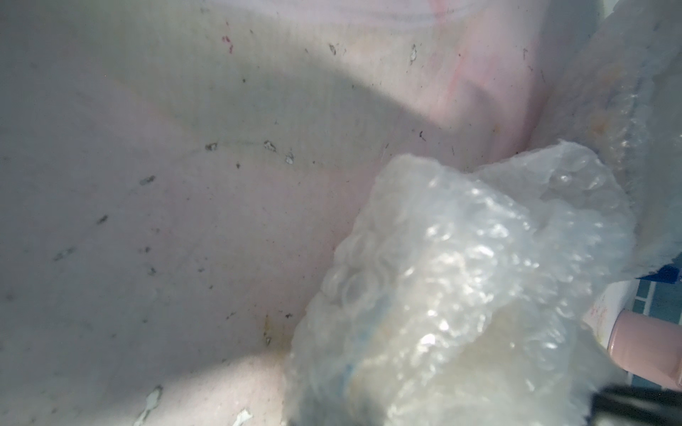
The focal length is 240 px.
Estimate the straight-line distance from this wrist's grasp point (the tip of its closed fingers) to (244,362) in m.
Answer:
0.04

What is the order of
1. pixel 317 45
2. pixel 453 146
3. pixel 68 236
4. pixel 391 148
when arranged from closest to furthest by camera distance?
pixel 68 236 < pixel 317 45 < pixel 391 148 < pixel 453 146

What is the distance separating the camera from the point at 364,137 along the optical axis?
11.4 cm

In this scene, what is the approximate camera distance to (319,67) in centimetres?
9.9

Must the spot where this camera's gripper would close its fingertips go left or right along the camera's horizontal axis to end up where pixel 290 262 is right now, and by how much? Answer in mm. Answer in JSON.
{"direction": "left", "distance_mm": 19}

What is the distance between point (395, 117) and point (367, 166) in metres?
0.03

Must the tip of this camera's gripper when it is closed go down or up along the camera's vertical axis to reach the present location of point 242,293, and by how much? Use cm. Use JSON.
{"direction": "up", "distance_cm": 2.5}

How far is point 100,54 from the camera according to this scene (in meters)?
0.07

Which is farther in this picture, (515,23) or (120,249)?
(515,23)

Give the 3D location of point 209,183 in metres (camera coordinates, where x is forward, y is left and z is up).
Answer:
(0.086, 0.045, 0.014)

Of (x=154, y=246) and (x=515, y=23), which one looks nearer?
(x=154, y=246)

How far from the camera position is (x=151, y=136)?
7.7cm

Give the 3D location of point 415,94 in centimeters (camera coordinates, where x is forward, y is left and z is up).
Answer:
(12.4, -4.2, 6.4)

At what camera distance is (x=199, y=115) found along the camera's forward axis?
0.08 m

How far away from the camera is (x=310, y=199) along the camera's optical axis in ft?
0.34

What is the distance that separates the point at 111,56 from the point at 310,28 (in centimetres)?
6.7

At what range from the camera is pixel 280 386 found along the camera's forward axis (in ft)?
0.36

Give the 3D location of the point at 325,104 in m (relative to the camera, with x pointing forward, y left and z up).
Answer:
(0.102, 0.004, 0.048)

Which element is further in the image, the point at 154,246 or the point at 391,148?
the point at 391,148

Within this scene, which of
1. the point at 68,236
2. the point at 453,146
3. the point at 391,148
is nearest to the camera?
the point at 68,236

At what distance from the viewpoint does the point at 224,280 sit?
0.306ft

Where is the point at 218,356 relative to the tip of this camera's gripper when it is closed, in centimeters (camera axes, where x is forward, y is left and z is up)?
(0.1, 4.7, 0.1)

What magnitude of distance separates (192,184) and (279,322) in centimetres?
6.4

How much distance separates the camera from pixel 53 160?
0.07 metres

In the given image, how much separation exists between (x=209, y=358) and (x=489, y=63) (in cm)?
21.1

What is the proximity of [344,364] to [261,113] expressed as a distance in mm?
86
